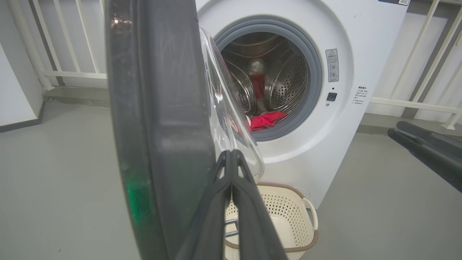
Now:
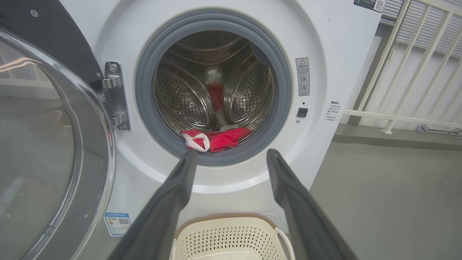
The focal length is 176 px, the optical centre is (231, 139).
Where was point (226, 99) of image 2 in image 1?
[266, 87]
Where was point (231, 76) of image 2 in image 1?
[272, 66]
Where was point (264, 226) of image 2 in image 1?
[293, 197]
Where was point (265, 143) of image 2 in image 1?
[297, 123]
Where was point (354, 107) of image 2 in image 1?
[410, 98]
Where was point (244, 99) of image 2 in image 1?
[283, 88]
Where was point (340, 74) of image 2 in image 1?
[367, 62]
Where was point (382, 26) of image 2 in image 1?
[447, 6]
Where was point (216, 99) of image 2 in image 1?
[258, 88]
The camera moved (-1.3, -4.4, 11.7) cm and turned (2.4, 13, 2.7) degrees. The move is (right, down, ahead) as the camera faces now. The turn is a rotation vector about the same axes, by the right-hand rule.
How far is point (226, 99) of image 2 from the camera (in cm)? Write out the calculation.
In image 1: (266, 87)
Lens distortion: small
With the camera's turn undone = (266, 87) rotated by (-2.4, -13, -2.7) degrees = (223, 95)
Shift in y = 95 - 99 = -4 px, too small to triangulate
Depth by eye ≈ 75.2 cm
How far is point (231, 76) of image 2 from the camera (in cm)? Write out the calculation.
In image 1: (272, 66)
Lens distortion: small
With the camera's turn undone = (272, 66) rotated by (-2.4, -13, -2.7) degrees = (228, 75)
Shift in x = 228 - 231 = -3 px, too small to triangulate
Depth by eye ≈ 71.2 cm
